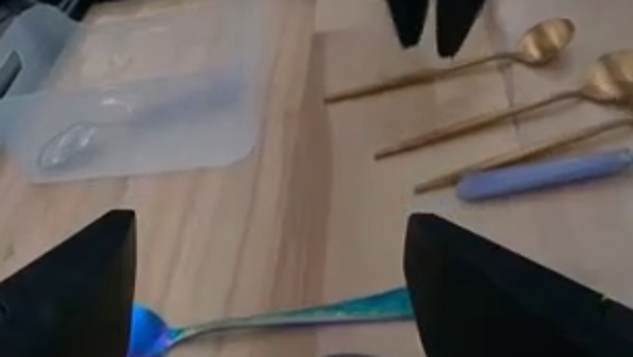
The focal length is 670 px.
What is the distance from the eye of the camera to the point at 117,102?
42.3 cm

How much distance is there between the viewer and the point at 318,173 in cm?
43.6

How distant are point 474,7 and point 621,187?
142 mm

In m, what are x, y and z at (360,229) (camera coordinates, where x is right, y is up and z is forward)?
(0.023, -0.028, 0.394)

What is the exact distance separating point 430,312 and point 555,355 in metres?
0.03

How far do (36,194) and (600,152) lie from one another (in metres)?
0.37

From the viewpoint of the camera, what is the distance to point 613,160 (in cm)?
39.4

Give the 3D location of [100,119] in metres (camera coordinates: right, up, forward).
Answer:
(-0.144, 0.039, 0.432)

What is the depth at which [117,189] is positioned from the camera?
17.87 inches

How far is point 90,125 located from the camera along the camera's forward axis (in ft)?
1.43

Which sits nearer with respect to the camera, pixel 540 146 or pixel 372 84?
pixel 540 146

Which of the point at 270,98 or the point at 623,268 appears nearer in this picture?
the point at 623,268

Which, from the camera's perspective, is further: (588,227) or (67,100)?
(67,100)

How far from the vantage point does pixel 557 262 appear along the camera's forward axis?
359 millimetres

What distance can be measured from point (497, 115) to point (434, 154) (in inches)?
2.00

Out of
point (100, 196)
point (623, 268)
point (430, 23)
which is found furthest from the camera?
point (430, 23)

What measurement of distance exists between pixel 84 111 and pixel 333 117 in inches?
6.75

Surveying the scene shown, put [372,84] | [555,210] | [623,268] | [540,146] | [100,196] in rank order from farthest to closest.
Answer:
[372,84] > [100,196] > [540,146] > [555,210] > [623,268]

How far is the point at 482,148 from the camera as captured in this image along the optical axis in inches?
16.91

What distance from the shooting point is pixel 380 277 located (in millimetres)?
368

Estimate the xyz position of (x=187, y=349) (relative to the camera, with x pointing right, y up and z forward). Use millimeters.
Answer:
(-68, -88, 349)

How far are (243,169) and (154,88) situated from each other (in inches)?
3.18

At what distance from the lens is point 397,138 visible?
0.45 m
